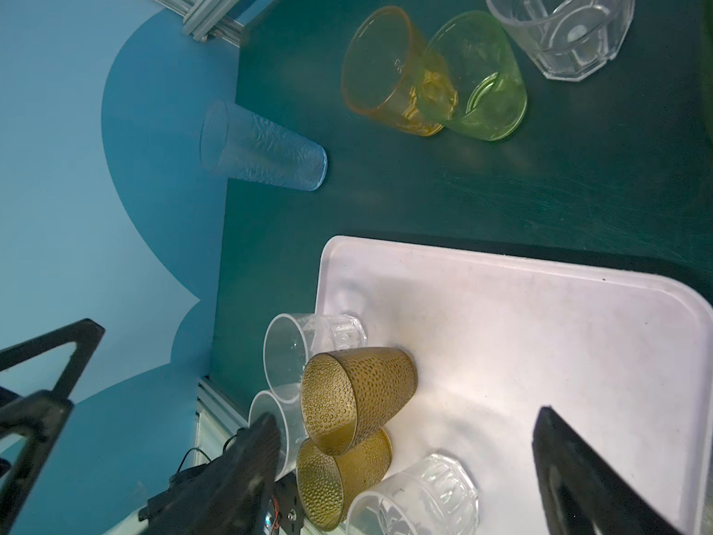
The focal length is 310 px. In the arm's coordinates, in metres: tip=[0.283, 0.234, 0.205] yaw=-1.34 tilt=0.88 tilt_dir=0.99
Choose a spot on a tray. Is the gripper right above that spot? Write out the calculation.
Tray: at (520, 333)
Where the gripper would land: (551, 345)
Error right in the image ≈ -0.023 m
Error up in the image ≈ 0.006 m
Image right, in the arm's axes = (cos(yaw), sin(yaw)) = (cos(-1.34), sin(-1.34)) = (0.229, -0.973)
Image up, in the arm's axes = (-sin(yaw), cos(yaw)) = (0.973, 0.229)
Move = error right × image right + error up × image up = -0.023 × (0.229, -0.973) + 0.006 × (0.973, 0.229) = (0.001, 0.024) m
New position = tip + move = (0.283, 0.234) + (0.001, 0.024) = (0.284, 0.258) m
Length of the move = √(0.001² + 0.024²) = 0.024 m
Lined up (within 0.02 m)? 0.024 ≥ 0.02, so no
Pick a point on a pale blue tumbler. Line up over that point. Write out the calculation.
Pale blue tumbler: at (249, 149)
Where the gripper would land: (551, 345)
Error right in the image ≈ -0.282 m
Error up in the image ≈ 0.194 m
Image right, in the arm's axes = (cos(yaw), sin(yaw)) = (cos(-1.34), sin(-1.34)) = (0.229, -0.973)
Image up, in the arm's axes = (-sin(yaw), cos(yaw)) = (0.973, 0.229)
Move = error right × image right + error up × image up = -0.282 × (0.229, -0.973) + 0.194 × (0.973, 0.229) = (0.124, 0.319) m
New position = tip + move = (0.283, 0.234) + (0.124, 0.319) = (0.407, 0.553) m
Length of the move = √(0.124² + 0.319²) = 0.342 m
Already lined up (within 0.02 m)? 0.342 ≥ 0.02, so no
